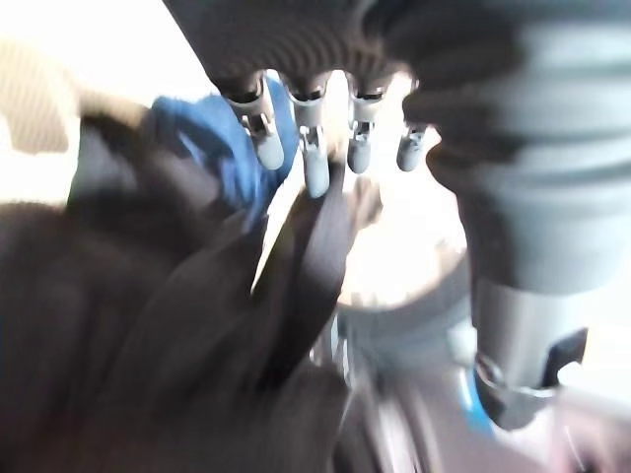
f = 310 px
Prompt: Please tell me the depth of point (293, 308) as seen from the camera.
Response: Approx. 12.8 cm.

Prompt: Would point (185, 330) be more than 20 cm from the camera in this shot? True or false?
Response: False.

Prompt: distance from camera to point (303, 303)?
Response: Approx. 12.9 cm.

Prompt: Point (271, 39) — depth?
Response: Approx. 6.4 cm.

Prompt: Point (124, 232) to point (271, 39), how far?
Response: Approx. 13.1 cm.

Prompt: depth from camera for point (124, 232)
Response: Approx. 15.5 cm.

